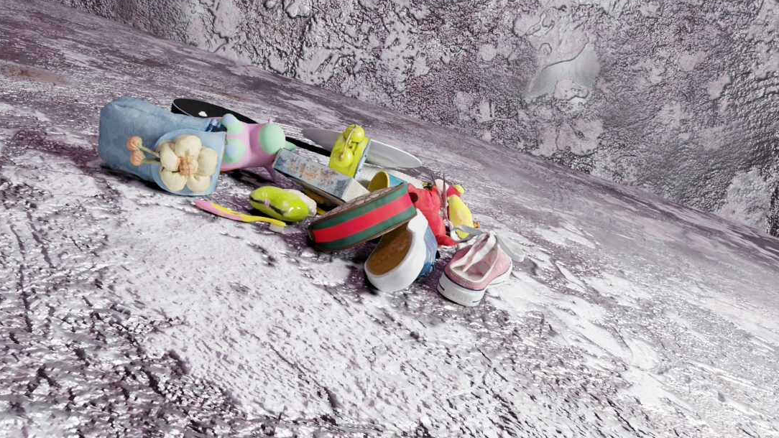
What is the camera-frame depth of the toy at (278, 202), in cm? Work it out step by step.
Opposite edges: (248, 198), (316, 210)
Actual size across the line of sight ≈ 10.6 cm
Apparent size = √((316 - 248)² + (210 - 198)²) = 69 px
Focal length ≈ 660 px
Distance from the camera = focal length · actual size / apparent size = 660 · 10.6 / 69 = 101.4 cm
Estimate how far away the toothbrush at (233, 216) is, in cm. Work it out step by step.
Opposite edges: (191, 202), (284, 228)
Actual size across the line of sight ≈ 13.6 cm
Apparent size = √((284 - 191)² + (228 - 202)²) = 97 px
Distance from the camera = focal length · actual size / apparent size = 660 · 13.6 / 97 = 92.5 cm
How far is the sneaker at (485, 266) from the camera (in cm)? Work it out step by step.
Opposite edges: (491, 231), (468, 306)
Actual size across the line of sight ≈ 11.8 cm
Apparent size = √((491 - 468)² + (306 - 231)²) = 78 px
Distance from the camera = focal length · actual size / apparent size = 660 · 11.8 / 78 = 99.8 cm
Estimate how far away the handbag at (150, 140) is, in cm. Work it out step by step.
Opposite edges: (99, 130), (222, 162)
Actual size across the line of sight ≈ 18.5 cm
Apparent size = √((222 - 99)² + (162 - 130)²) = 127 px
Distance from the camera = focal length · actual size / apparent size = 660 · 18.5 / 127 = 96.1 cm
